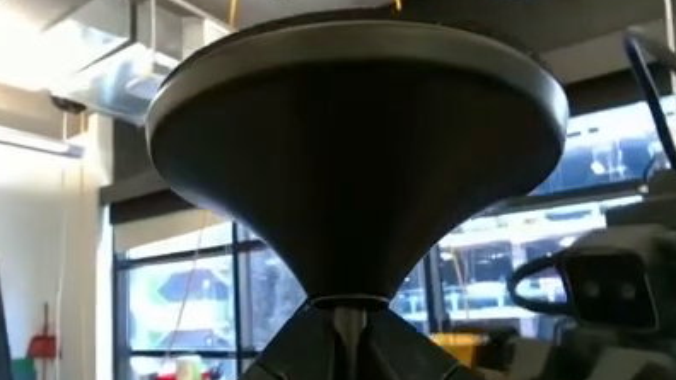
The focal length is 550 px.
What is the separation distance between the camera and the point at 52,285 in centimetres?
491.7

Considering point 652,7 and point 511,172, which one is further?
point 652,7

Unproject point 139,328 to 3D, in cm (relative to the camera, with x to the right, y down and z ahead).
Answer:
(-179.4, 124.4, 475.9)

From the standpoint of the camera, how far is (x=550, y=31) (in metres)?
3.255

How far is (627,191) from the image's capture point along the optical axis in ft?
9.939

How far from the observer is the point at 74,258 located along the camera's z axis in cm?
488.6

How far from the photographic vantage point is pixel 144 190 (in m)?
4.700

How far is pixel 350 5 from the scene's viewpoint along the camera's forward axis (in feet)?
12.194

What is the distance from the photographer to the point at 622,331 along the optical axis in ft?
0.957

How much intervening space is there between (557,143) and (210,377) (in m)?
2.483

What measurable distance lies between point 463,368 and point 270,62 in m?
0.054

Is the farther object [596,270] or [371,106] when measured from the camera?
[596,270]

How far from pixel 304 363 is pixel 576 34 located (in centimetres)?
347.4

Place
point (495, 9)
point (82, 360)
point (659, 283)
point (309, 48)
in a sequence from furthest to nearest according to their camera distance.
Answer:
point (82, 360) > point (495, 9) > point (659, 283) > point (309, 48)

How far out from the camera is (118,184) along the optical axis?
4895 mm

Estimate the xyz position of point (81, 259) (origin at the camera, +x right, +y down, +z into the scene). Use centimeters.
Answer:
(-237.1, 64.3, 485.2)

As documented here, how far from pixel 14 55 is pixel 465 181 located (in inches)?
138.90

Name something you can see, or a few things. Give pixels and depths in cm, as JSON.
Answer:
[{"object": "dark flared holder", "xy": [359, 132], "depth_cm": 9.0}]
